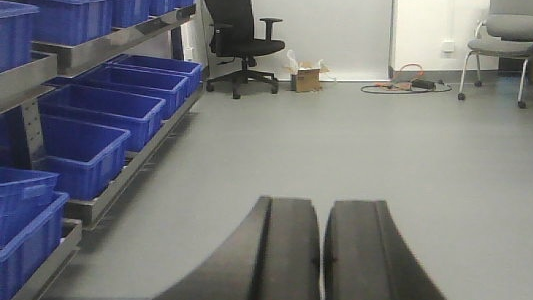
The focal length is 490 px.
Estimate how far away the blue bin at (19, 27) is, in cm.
128.0
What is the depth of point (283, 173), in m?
2.545
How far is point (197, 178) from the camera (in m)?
2.513
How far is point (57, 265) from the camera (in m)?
1.554
